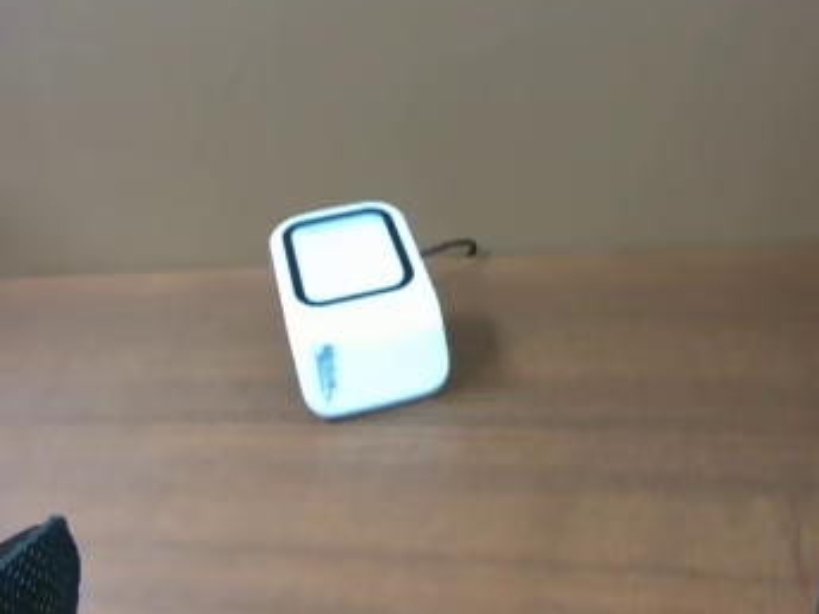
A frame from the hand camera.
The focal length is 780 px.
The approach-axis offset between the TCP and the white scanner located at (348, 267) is 36 cm.
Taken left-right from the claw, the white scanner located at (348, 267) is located 6 cm left.
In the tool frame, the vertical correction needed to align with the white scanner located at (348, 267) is 12 cm down.
